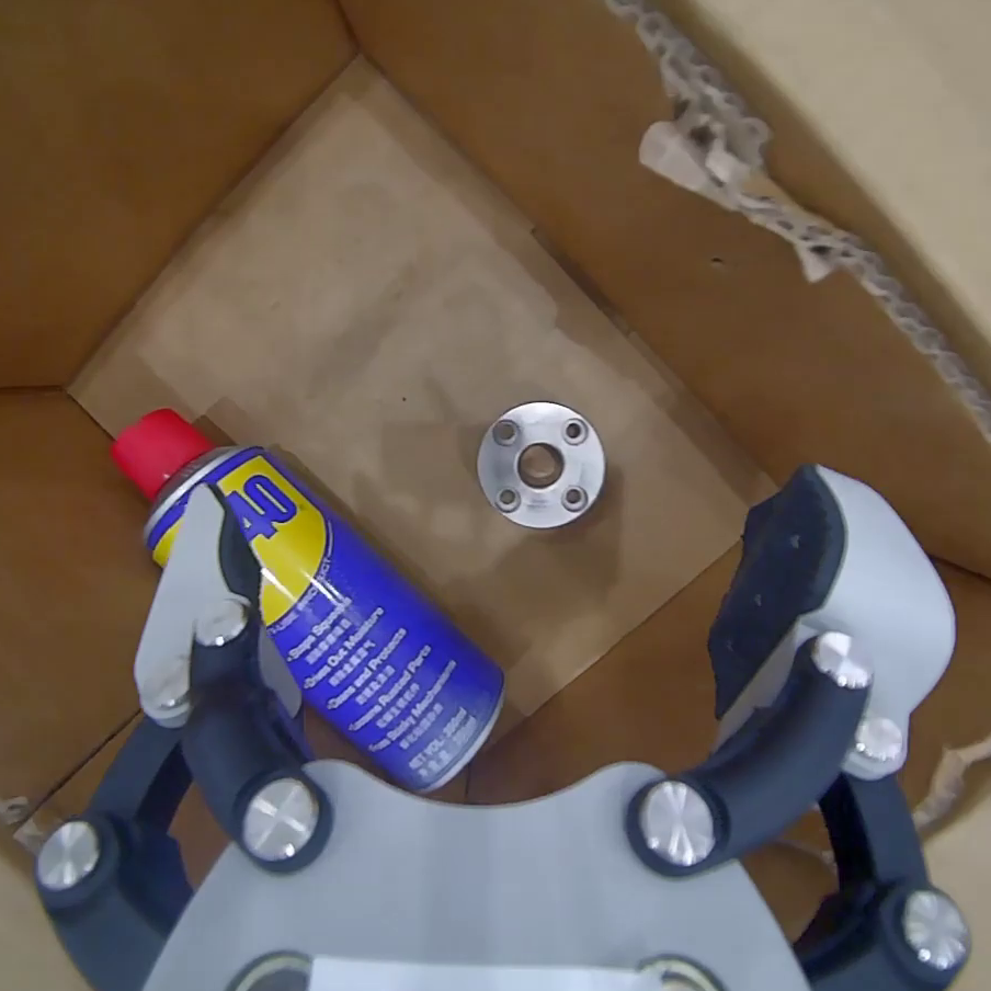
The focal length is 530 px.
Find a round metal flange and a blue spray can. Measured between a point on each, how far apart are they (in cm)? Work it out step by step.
Round metal flange: at (536, 464), depth ≈ 23.6 cm
Blue spray can: at (334, 615), depth ≈ 20.5 cm
Gap across the image ≈ 10.0 cm
Depth gap = 23.6 − 20.5 = 3.1 cm
Straight-line distance = √(gap across the image² + depth gap²) = √(10.0² + 3.1²) = 10.5 cm
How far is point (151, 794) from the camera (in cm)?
7.4
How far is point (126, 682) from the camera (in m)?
0.175
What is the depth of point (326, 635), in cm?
20.4
